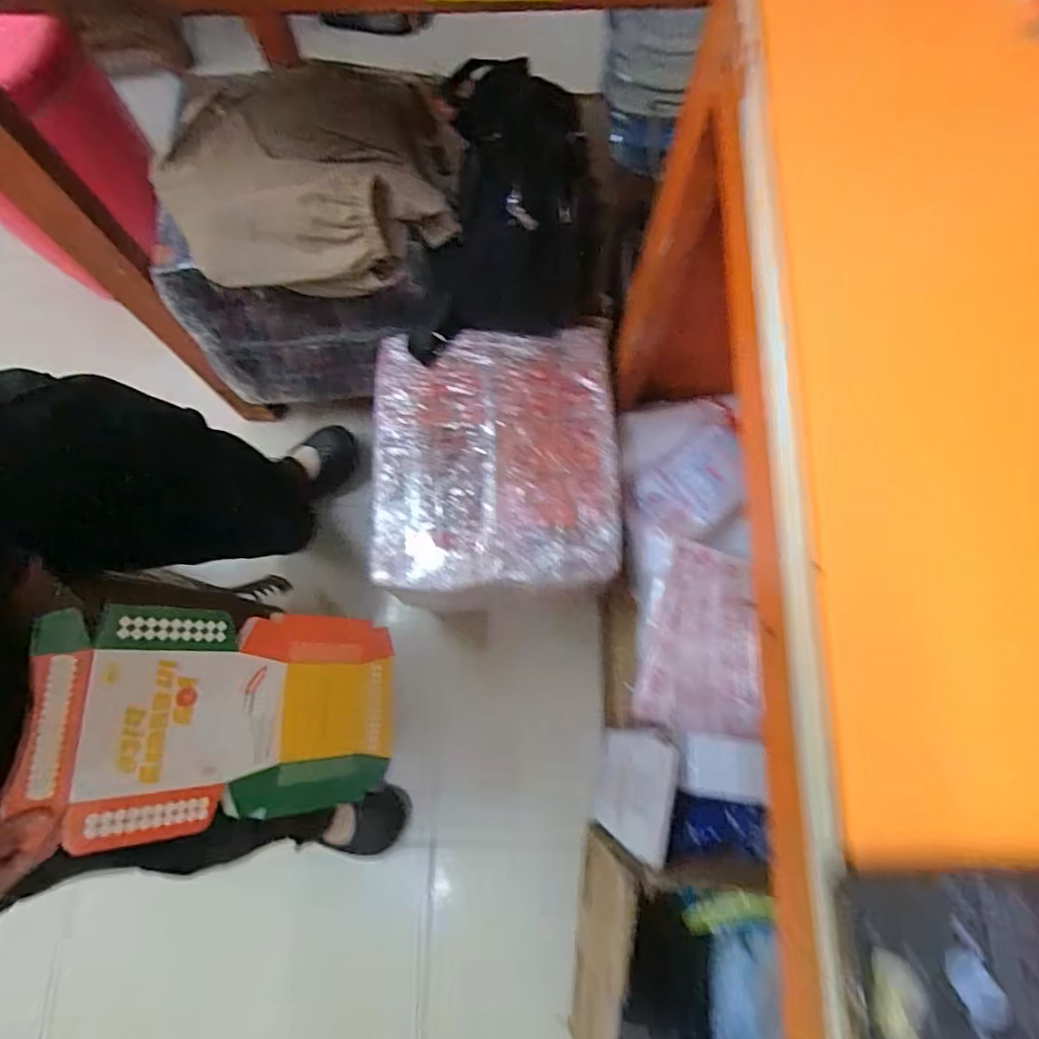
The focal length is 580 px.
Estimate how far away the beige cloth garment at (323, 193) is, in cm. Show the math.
Endpoints: (150, 176), (457, 176)
True size ~ 39.9 cm
Size in the image = 457 - 150 = 307 px
Depth = focal length * true size / size in the image = 580 * 39.9 / 307 = 75.4 cm
